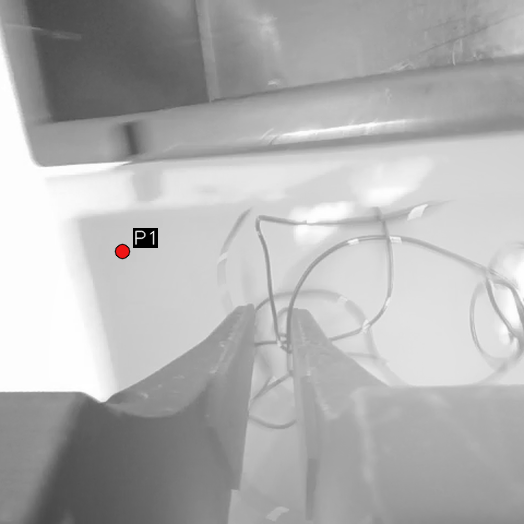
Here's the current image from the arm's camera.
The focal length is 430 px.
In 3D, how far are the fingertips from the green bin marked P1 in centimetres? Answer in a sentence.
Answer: It's 5cm.
